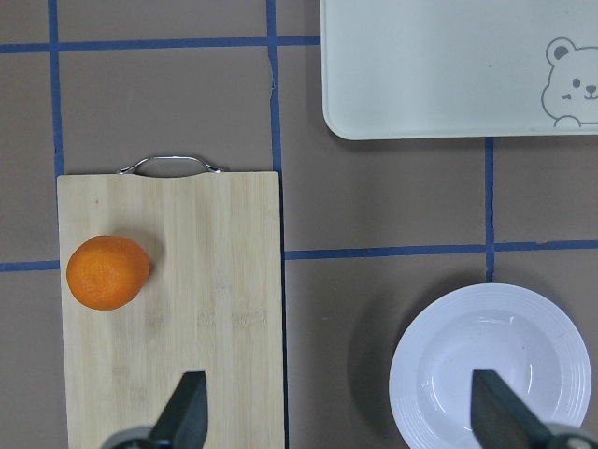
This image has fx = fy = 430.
Q1. Lateral offset direction of the orange relative to the TCP: left or right?
A1. left

Q2. How much lateral travel brings the tool tip in line with the white round plate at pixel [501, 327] (cm)? Positive means right.
A2. 21.2

Q3. How far in front of the end effector tip, along its axis, is the orange (cm)?
A3. 25.1

